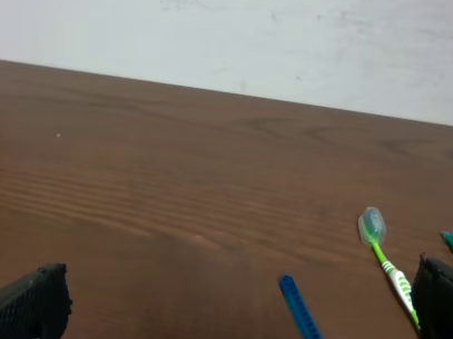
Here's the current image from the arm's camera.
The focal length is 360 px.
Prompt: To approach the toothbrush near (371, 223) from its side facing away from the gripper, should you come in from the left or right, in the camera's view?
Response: right

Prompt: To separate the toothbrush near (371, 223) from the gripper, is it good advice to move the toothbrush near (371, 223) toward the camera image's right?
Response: yes

